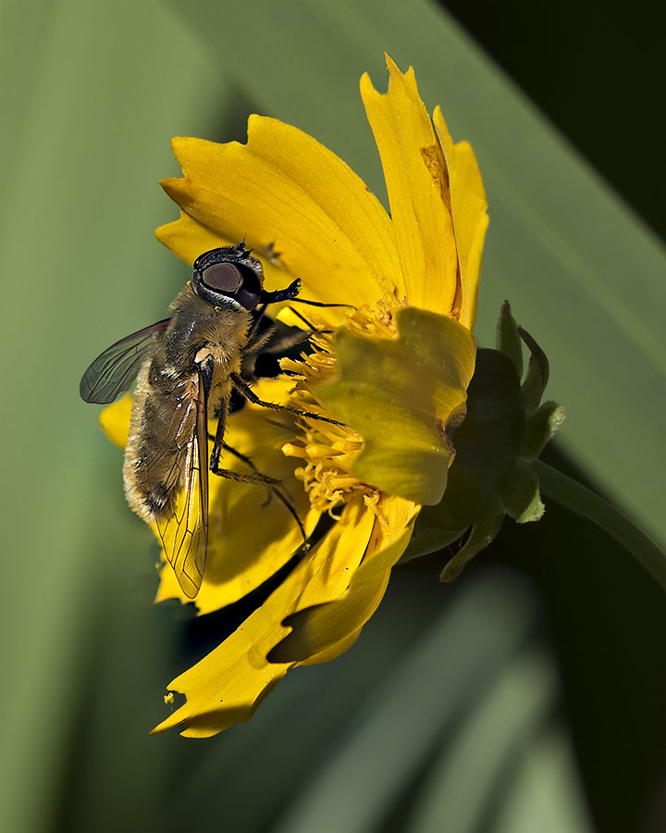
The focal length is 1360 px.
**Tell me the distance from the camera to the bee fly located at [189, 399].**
59mm

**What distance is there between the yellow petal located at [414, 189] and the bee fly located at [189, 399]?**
14mm

